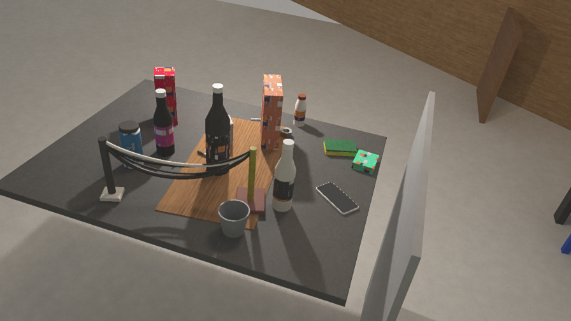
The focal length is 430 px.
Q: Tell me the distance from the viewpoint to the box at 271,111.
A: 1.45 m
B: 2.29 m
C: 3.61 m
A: A: 1.45 m
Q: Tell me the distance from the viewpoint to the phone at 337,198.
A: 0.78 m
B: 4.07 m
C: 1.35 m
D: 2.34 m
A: C: 1.35 m
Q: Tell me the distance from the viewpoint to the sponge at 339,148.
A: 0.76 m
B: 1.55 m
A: B: 1.55 m
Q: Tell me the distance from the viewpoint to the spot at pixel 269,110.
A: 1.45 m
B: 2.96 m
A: A: 1.45 m
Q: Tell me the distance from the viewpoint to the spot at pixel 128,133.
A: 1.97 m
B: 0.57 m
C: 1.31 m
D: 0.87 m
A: C: 1.31 m
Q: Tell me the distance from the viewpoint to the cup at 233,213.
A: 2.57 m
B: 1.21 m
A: B: 1.21 m
